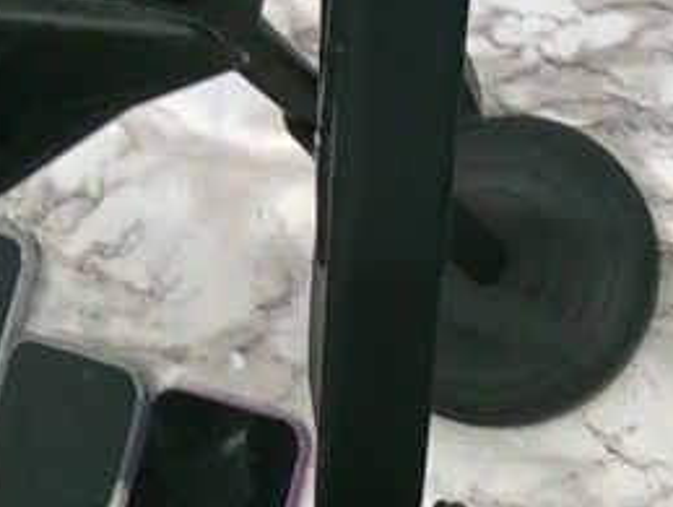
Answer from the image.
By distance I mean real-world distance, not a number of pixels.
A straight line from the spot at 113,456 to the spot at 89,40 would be 272 mm long.
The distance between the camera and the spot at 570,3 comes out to 381 mm.
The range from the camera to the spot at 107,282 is 446 mm.
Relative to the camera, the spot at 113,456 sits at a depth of 417 mm.
